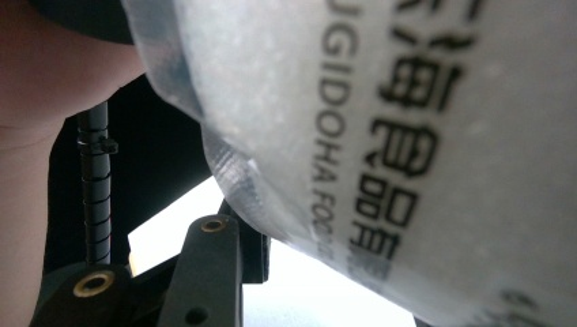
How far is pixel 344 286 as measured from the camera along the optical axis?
0.791ft

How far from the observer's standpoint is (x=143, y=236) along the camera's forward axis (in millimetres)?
390

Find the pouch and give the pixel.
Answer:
(408,157)

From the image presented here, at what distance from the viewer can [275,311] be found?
0.248 m

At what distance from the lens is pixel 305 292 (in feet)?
0.823

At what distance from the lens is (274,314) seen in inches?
9.68

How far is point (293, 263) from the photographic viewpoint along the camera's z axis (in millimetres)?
276

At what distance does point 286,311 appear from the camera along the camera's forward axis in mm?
244

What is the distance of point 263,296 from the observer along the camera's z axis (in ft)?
0.860
